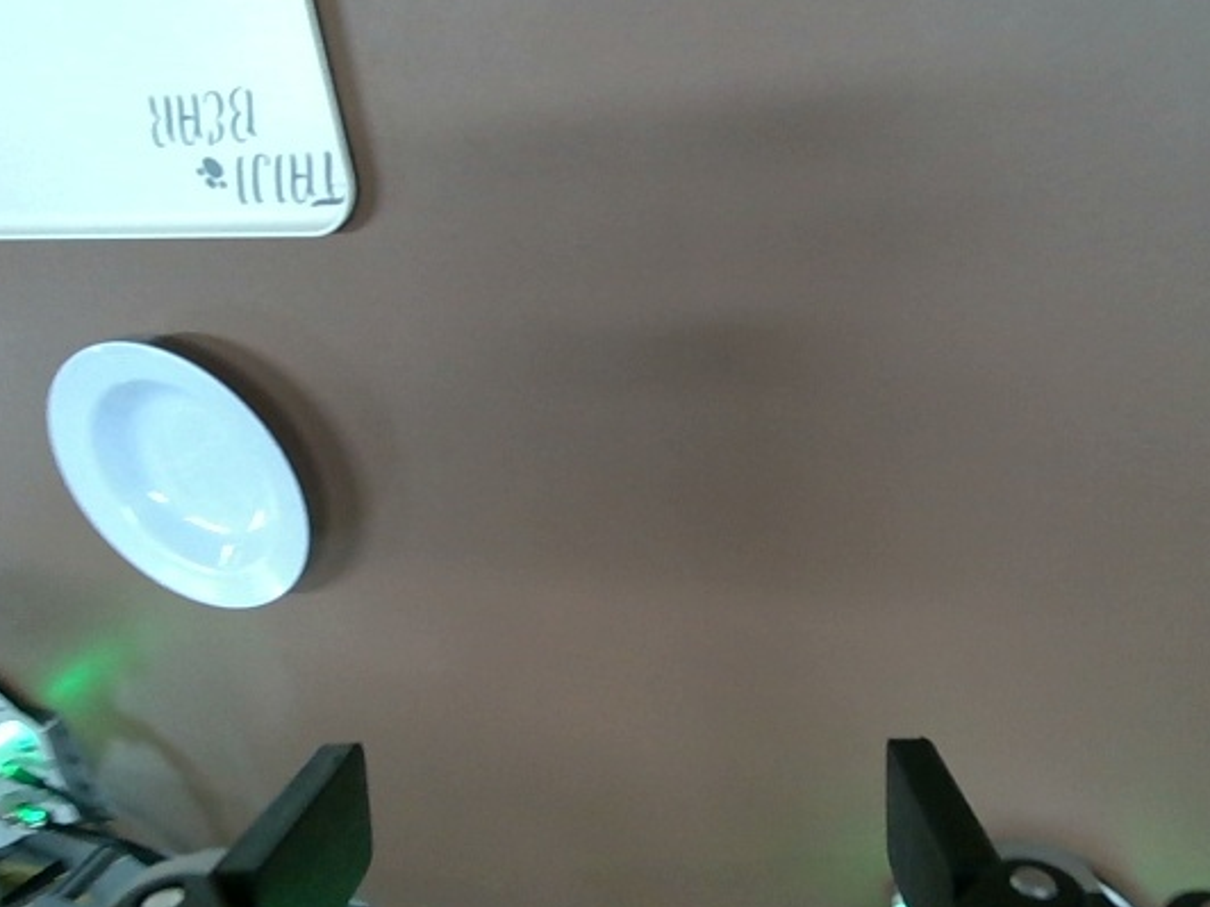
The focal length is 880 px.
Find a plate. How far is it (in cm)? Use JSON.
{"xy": [169, 462], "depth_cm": 66.6}
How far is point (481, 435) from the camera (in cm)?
57.4
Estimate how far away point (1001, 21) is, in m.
0.383
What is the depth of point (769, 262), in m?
0.464
